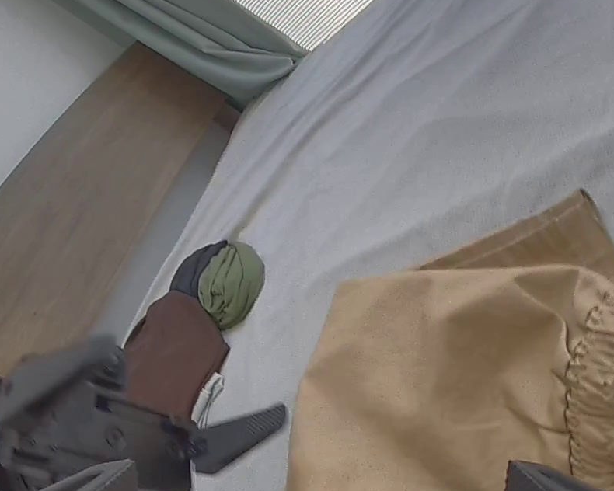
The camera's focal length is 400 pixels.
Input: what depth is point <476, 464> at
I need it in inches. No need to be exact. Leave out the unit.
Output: 7
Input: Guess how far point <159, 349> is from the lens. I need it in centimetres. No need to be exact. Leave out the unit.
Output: 55
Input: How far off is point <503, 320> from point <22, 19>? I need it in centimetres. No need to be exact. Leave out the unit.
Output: 160
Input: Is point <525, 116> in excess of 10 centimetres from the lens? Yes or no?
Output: Yes.
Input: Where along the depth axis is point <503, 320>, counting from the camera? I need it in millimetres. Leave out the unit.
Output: 179
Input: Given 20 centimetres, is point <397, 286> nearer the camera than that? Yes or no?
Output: No.
